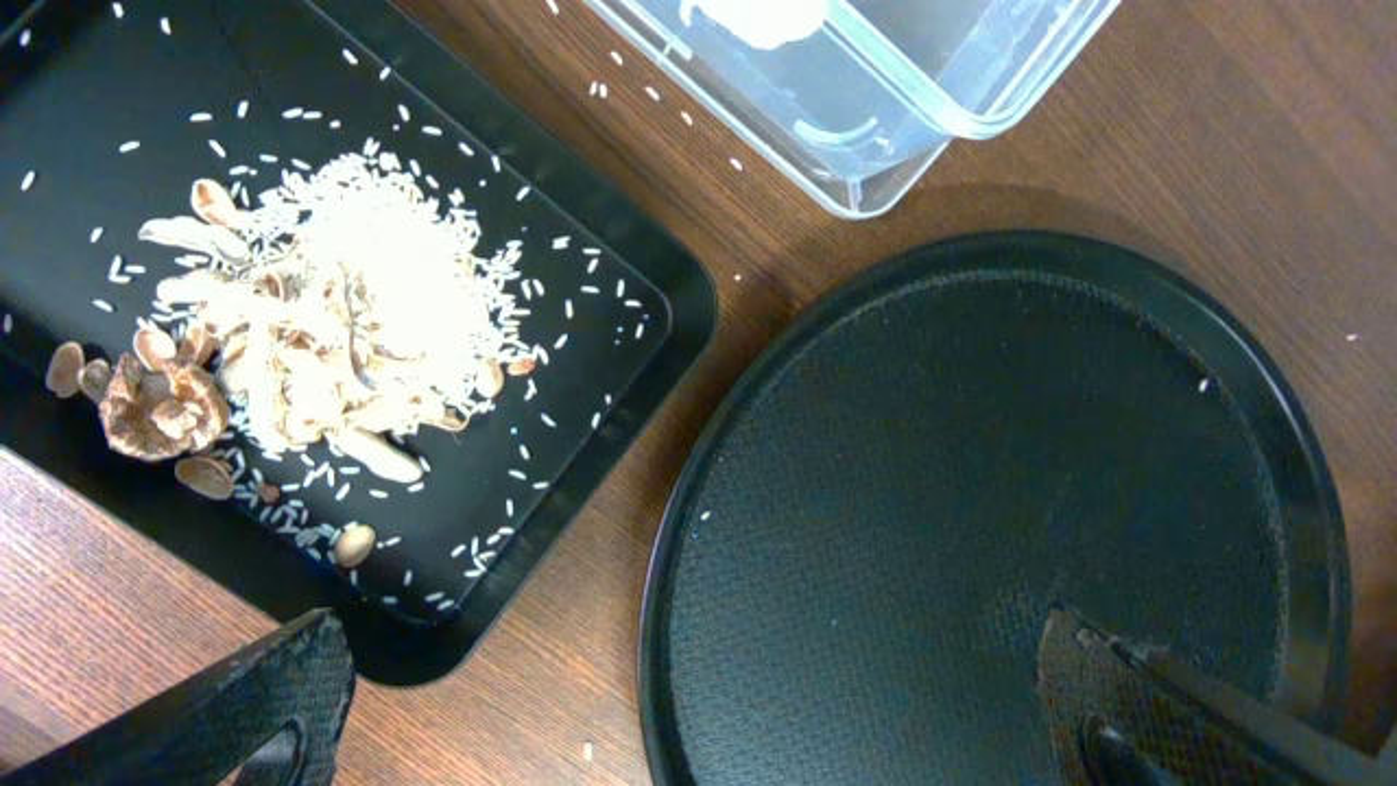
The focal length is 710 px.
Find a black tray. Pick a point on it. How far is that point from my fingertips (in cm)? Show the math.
Where the fingertips would meet: pixel (694, 646), depth ~ 9.5 cm
Black tray: pixel (110, 79), depth ~ 25.7 cm
Forward = object depth - fingertip depth = 25.7 - 9.5 = 16.2 cm
Right of the fingertips ~ -21.5 cm
Down from the fingertips ~ -14.9 cm
Distance = sqrt(forward**2 + right**2 + down**2) = sqrt(16.2**2 + (-21.5)**2 + (-14.9)**2) = 30.8 cm
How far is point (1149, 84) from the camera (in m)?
0.361
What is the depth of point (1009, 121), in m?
0.219
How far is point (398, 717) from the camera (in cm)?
28.2
